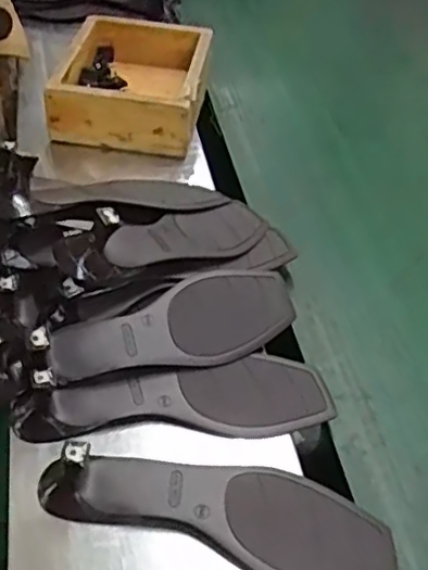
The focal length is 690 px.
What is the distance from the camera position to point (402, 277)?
659 mm

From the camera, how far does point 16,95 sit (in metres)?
0.870

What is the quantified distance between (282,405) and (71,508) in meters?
0.171

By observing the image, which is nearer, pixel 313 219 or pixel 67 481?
pixel 67 481

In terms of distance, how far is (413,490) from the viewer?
487 mm

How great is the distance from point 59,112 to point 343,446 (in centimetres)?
44.5

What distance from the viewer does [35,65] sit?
2.768ft

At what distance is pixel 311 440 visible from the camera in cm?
52.3

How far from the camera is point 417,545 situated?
1.485 feet

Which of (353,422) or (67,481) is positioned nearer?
(67,481)

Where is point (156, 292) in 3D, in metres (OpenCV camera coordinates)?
(-0.045, 0.006, 0.543)

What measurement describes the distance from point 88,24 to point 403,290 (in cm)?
48.2

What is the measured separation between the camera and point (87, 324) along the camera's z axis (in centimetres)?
51.3

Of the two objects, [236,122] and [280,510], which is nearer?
[280,510]

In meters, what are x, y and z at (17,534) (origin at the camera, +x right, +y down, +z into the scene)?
(-0.125, 0.159, 0.423)

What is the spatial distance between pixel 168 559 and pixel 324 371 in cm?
20.8

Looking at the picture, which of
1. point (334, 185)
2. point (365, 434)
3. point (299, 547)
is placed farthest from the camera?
point (334, 185)

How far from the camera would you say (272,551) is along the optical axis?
1.381ft

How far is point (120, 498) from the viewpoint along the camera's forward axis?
16.98 inches

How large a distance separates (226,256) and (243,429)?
15.7 centimetres

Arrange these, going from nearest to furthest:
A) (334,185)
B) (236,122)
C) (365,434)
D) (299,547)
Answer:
1. (299,547)
2. (365,434)
3. (334,185)
4. (236,122)

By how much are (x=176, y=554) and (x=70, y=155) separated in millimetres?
465

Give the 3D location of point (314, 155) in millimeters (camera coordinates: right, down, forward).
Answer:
(112, -144, 794)
